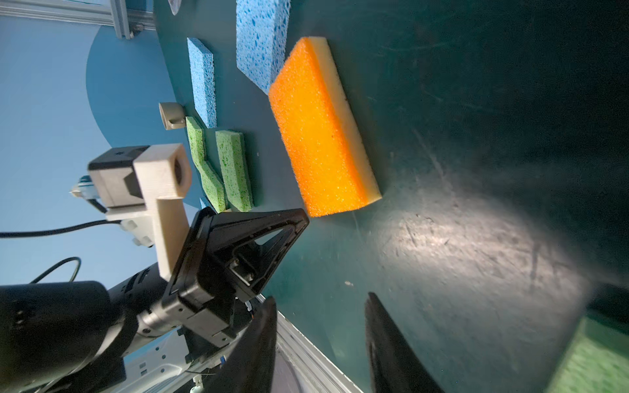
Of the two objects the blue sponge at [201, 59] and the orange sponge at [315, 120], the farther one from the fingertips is the blue sponge.
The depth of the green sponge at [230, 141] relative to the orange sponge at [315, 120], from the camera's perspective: farther.
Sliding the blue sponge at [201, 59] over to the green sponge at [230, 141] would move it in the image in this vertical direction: down.
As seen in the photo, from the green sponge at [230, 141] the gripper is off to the right.
